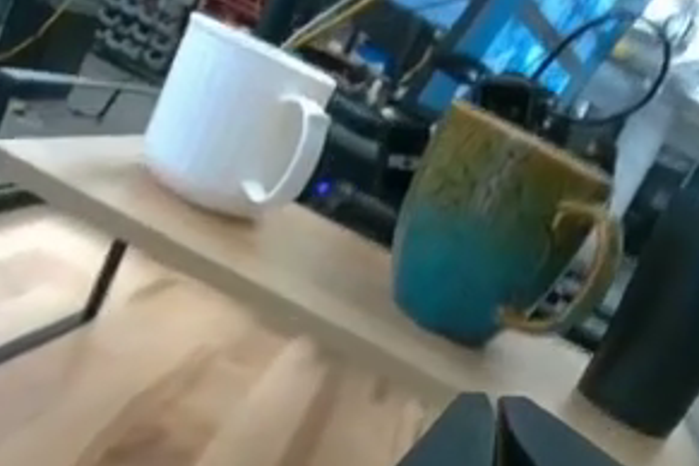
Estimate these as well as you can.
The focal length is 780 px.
Operator: How far does the camera sit from the white mug?
Robot: 40.6 centimeters
Operator: With the gripper opened to 13 centimeters, will the white mug fit between the fingers?
Robot: yes
